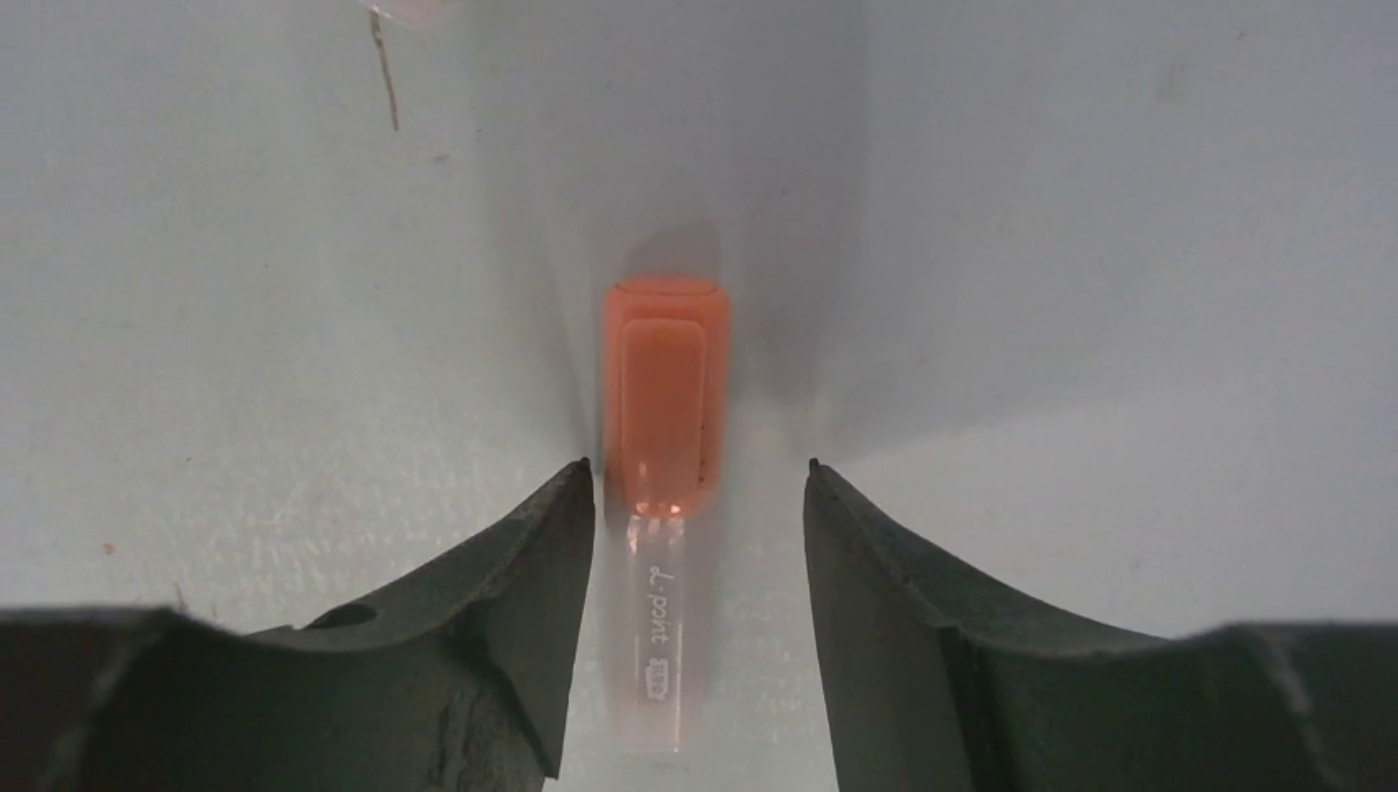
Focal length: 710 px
Input: I'd like the real length of the orange cap, please. [m]
Output: 0.05 metres
Input: is the orange cap over 0.01 metres wide
Reply YES or NO.
Output: YES
Input: How far from the camera would you say the orange cap is? [m]
Output: 0.13 metres
